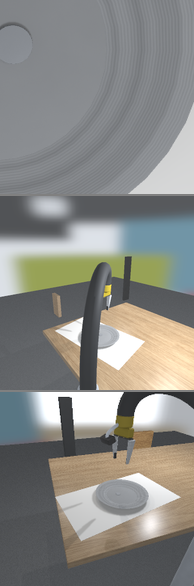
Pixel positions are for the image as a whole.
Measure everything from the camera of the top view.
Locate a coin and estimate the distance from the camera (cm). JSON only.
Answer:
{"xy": [13, 44], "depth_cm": 26.1}

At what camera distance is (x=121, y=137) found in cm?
28.4

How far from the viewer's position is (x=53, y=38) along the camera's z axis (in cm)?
26.5

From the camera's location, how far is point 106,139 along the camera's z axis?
11.26 inches

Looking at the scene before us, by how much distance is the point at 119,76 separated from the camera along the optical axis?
10.86 inches

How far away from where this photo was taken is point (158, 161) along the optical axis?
28.4 centimetres

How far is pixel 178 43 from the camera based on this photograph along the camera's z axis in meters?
0.263
